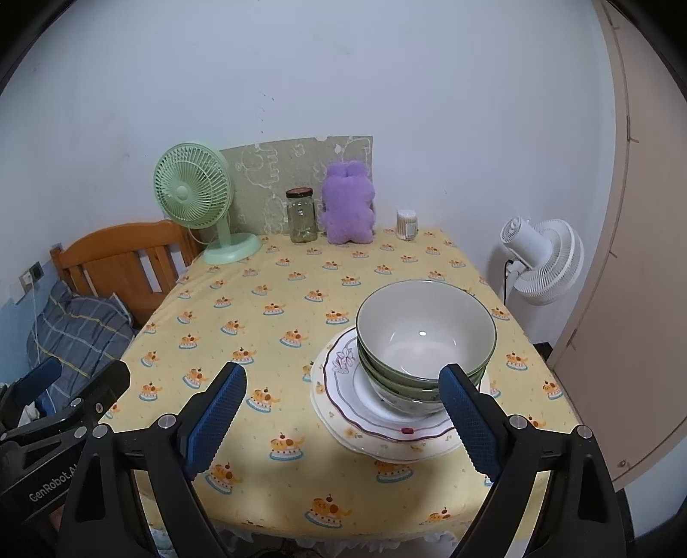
depth order the white floor fan at pixel (x=545, y=257) vs the yellow-clothed table at pixel (x=266, y=326) - farther = The white floor fan.
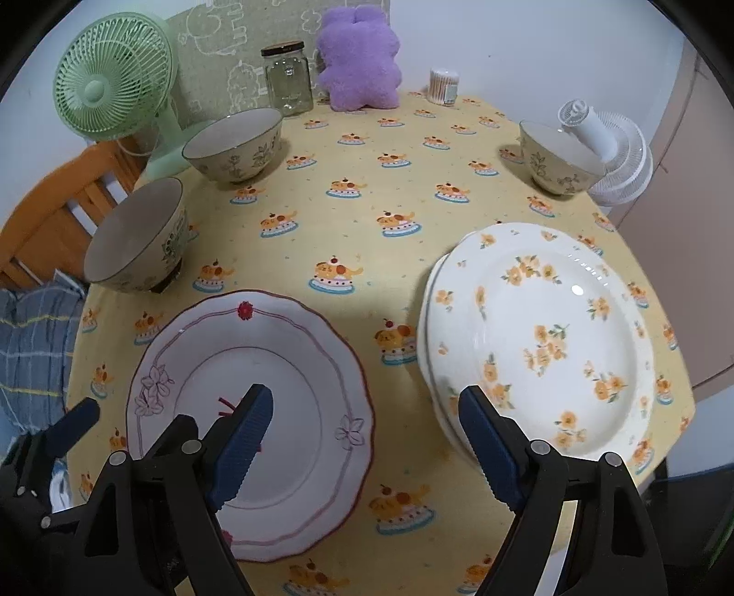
depth order the stacked floral plates at pixel (x=542, y=339) vs the surface at (x=347, y=247) - farther = The surface at (x=347, y=247).
